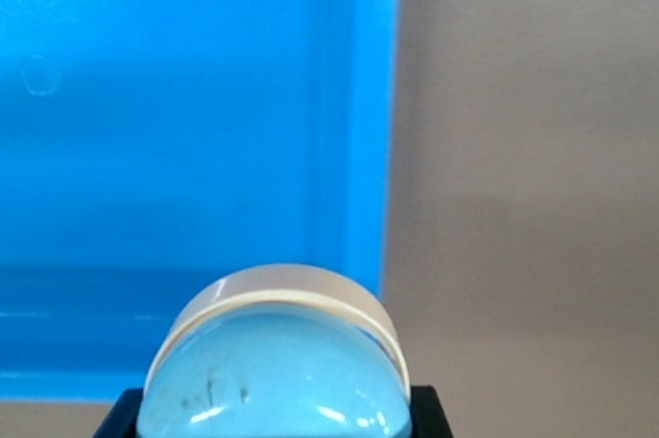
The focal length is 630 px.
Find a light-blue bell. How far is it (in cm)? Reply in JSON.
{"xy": [276, 427], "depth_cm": 11.4}
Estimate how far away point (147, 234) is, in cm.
26.8
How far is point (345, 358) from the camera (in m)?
0.122
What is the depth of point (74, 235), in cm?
26.8
